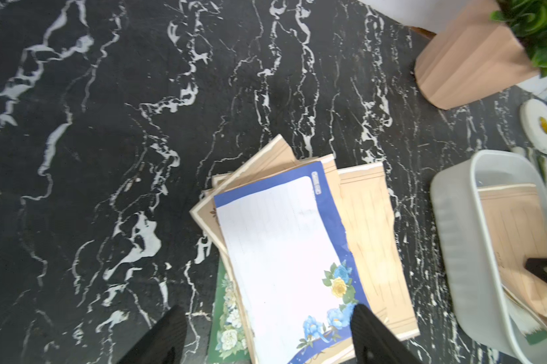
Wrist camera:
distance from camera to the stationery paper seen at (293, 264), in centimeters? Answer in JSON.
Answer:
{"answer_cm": 21.9}
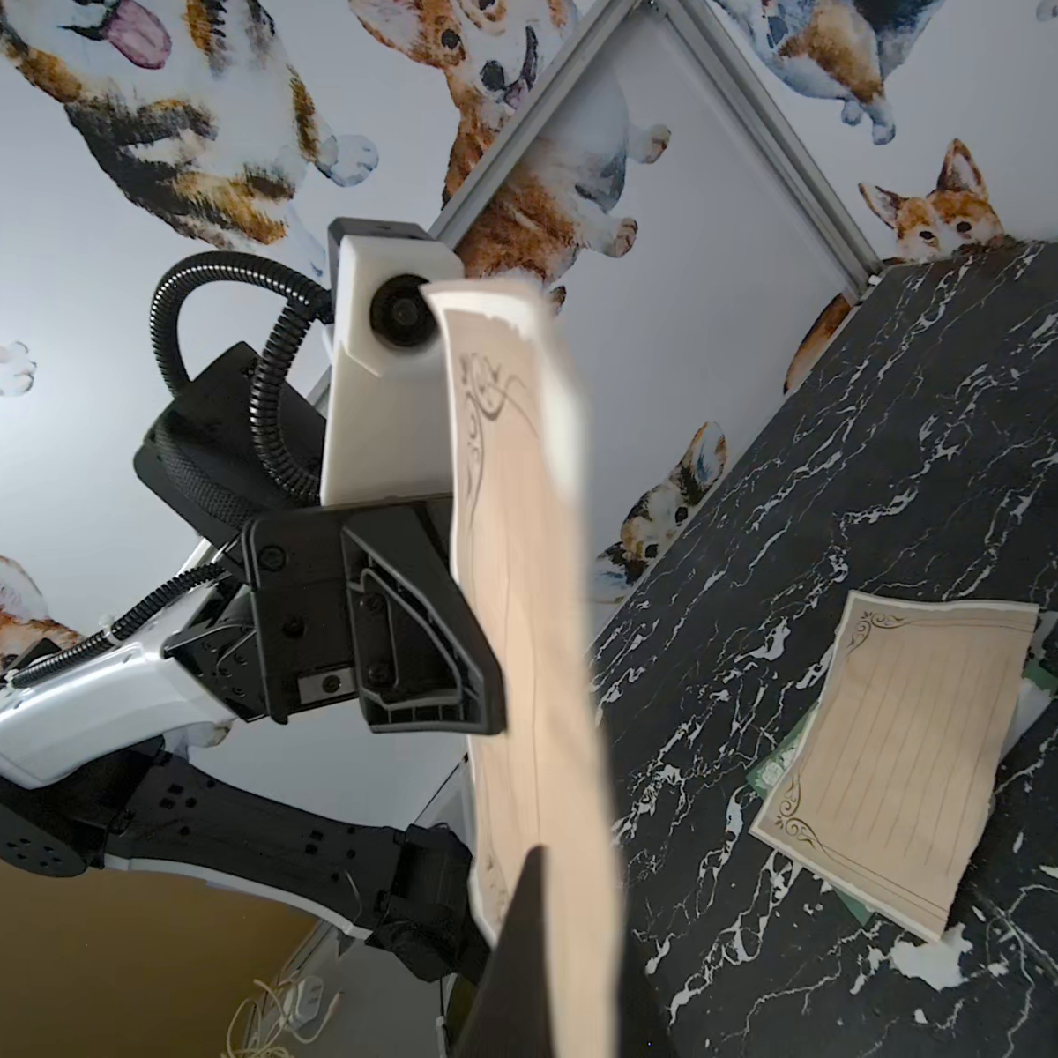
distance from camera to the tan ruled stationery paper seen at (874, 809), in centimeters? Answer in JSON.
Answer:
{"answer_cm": 36.7}
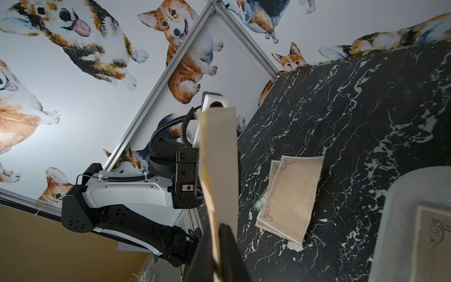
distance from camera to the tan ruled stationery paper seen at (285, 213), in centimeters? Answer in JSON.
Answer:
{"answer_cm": 38.3}
